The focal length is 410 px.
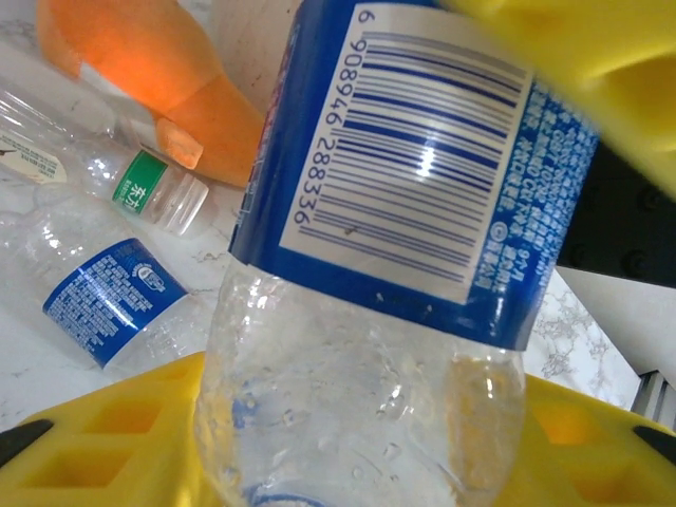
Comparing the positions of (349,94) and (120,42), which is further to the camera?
(120,42)

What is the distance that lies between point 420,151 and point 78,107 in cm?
26.0

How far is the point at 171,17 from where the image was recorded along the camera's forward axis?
0.273 meters

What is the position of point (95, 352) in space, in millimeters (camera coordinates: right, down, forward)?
(-113, 47, 193)

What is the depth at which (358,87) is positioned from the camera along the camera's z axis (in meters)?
0.060

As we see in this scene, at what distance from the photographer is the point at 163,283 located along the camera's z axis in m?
0.209

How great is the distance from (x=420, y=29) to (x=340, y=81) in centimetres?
1.3

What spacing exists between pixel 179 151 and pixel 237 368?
0.226 m

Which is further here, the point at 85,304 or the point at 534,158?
the point at 85,304

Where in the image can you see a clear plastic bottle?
(393, 200)

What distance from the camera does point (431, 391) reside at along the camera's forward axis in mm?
64

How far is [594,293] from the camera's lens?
0.592 metres

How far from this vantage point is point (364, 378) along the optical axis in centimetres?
6.3

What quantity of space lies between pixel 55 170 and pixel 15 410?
128 mm

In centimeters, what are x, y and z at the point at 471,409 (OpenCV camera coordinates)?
(2.2, 2.6, 6.7)

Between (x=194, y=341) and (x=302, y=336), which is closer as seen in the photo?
(x=302, y=336)

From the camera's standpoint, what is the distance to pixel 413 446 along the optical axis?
0.066m

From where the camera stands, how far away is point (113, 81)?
0.835ft
